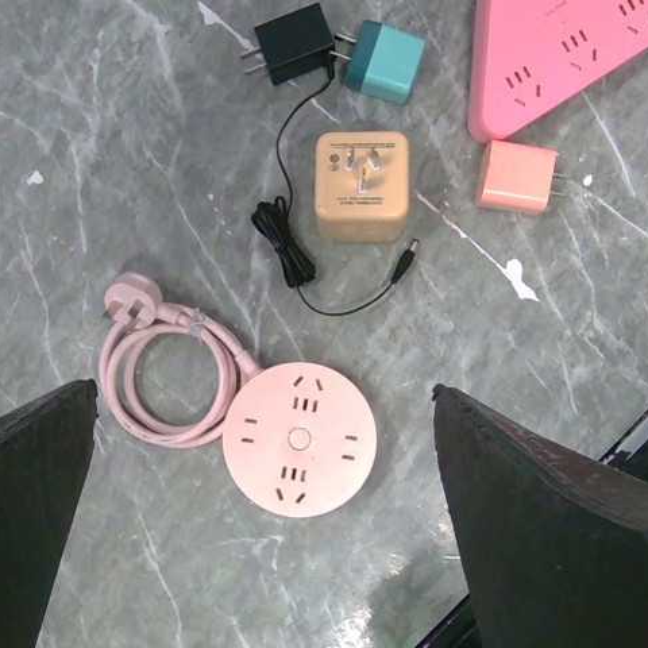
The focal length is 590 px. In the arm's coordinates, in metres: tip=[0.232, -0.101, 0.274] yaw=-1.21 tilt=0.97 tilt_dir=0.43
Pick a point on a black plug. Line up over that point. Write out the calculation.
Black plug: pixel (297, 41)
Going straight down, the gripper lands at: (313, 384)
Offset right in the picture ≈ -0.011 m
Offset up in the picture ≈ 0.234 m
Picture right, in the arm's axes = (cos(yaw), sin(yaw)) = (cos(-1.21), sin(-1.21)) = (0.353, -0.936)
Picture up, in the arm's axes = (-sin(yaw), cos(yaw)) = (0.936, 0.353)
Move = offset right · picture right + offset up · picture up = -0.011 · (0.353, -0.936) + 0.234 · (0.936, 0.353) = (0.215, 0.093) m
Target = tip + move = (0.232, -0.101) + (0.215, 0.093) = (0.447, -0.008) m
Length of the move = √(0.215² + 0.093²) = 0.234 m
Lined up before moving (within 0.02 m)? 0.234 ≥ 0.02, so no
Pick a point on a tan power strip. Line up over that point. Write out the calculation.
Tan power strip: pixel (361, 158)
Going straight down, the gripper lands at: (313, 384)
Offset right in the picture ≈ 0.031 m
Offset up in the picture ≈ 0.138 m
Picture right, in the arm's axes = (cos(yaw), sin(yaw)) = (cos(-1.21), sin(-1.21)) = (0.353, -0.936)
Picture up, in the arm's axes = (-sin(yaw), cos(yaw)) = (0.936, 0.353)
Move = offset right · picture right + offset up · picture up = 0.031 · (0.353, -0.936) + 0.138 · (0.936, 0.353) = (0.140, 0.020) m
Target = tip + move = (0.232, -0.101) + (0.140, 0.020) = (0.372, -0.081) m
Length of the move = √(0.140² + 0.020²) = 0.141 m
Lined up before moving (within 0.02 m)? 0.141 ≥ 0.02, so no
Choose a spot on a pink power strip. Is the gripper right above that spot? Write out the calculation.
Pink power strip: pixel (551, 43)
Going straight down, the gripper lands at: (313, 384)
Offset right in the picture ≈ 0.153 m
Offset up in the picture ≈ 0.219 m
Picture right, in the arm's axes = (cos(yaw), sin(yaw)) = (cos(-1.21), sin(-1.21)) = (0.353, -0.936)
Picture up, in the arm's axes = (-sin(yaw), cos(yaw)) = (0.936, 0.353)
Move = offset right · picture right + offset up · picture up = 0.153 · (0.353, -0.936) + 0.219 · (0.936, 0.353) = (0.259, -0.066) m
Target = tip + move = (0.232, -0.101) + (0.259, -0.066) = (0.491, -0.167) m
Length of the move = √(0.259² + (-0.066)²) = 0.267 m
Lined up (within 0.02 m)? 0.267 ≥ 0.02, so no
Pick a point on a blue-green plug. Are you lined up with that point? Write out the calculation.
Blue-green plug: pixel (389, 47)
Going straight down, the gripper lands at: (313, 384)
Offset right in the picture ≈ 0.051 m
Offset up in the picture ≈ 0.225 m
Picture right, in the arm's axes = (cos(yaw), sin(yaw)) = (cos(-1.21), sin(-1.21)) = (0.353, -0.936)
Picture up, in the arm's axes = (-sin(yaw), cos(yaw)) = (0.936, 0.353)
Move = offset right · picture right + offset up · picture up = 0.051 · (0.353, -0.936) + 0.225 · (0.936, 0.353) = (0.229, 0.032) m
Target = tip + move = (0.232, -0.101) + (0.229, 0.032) = (0.461, -0.069) m
Length of the move = √(0.229² + 0.032²) = 0.231 m
Lined up (within 0.02 m)? 0.231 ≥ 0.02, so no
